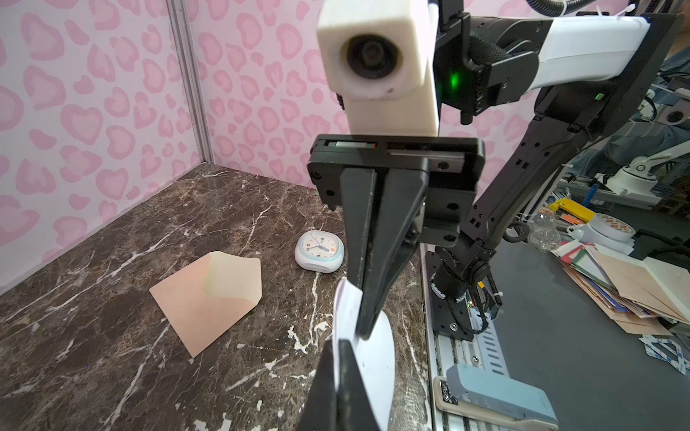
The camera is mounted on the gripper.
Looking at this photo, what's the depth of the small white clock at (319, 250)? 51.2cm
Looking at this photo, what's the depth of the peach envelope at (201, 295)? 43.4cm
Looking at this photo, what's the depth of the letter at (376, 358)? 12.0cm
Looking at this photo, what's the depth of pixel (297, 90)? 68.0cm
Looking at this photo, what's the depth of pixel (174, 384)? 33.1cm
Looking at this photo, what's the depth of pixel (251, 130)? 77.2cm
